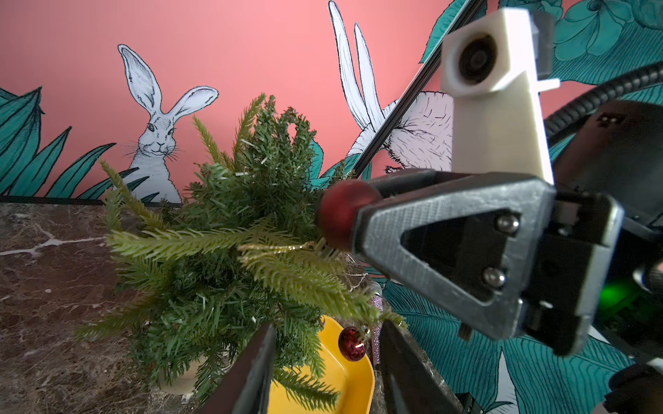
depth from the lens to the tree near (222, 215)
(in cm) 19.1 cm
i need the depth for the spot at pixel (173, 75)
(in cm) 44.3 cm
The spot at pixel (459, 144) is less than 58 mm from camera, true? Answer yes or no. no
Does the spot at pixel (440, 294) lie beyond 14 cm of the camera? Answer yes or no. no
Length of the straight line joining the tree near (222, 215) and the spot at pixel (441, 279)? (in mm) 166 mm
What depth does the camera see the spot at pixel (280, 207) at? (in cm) 20.4 cm
